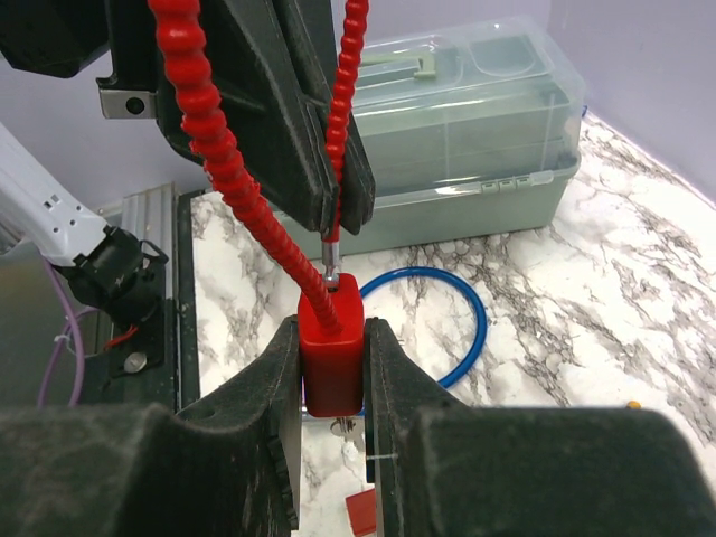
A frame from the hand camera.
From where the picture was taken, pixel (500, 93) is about 0.451 metres away.
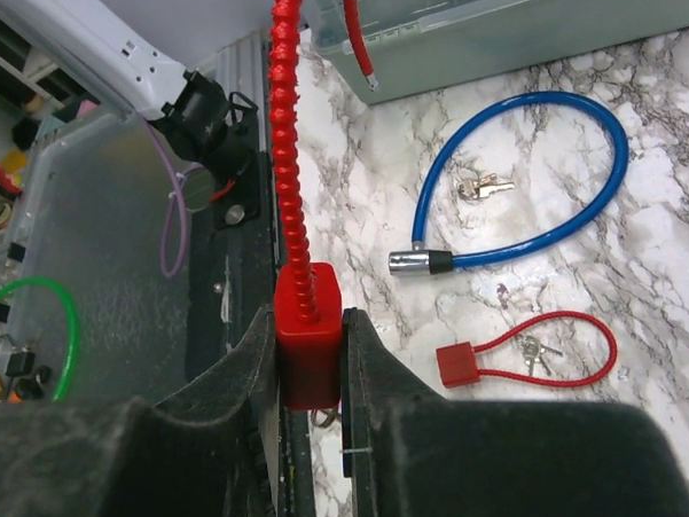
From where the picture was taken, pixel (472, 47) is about 0.468 metres away.
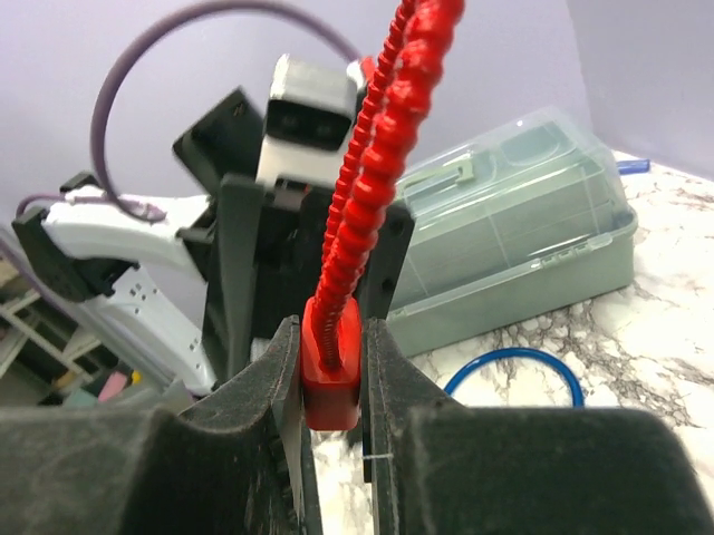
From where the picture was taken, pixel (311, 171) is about 0.242 metres away.
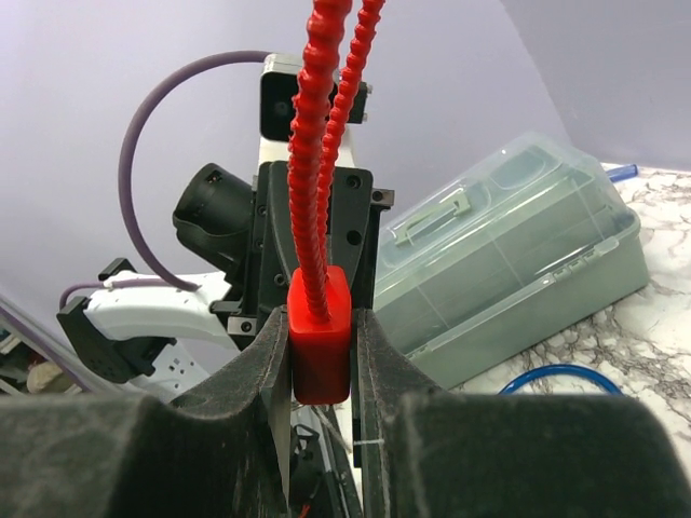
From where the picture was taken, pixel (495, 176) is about 0.582 metres away.
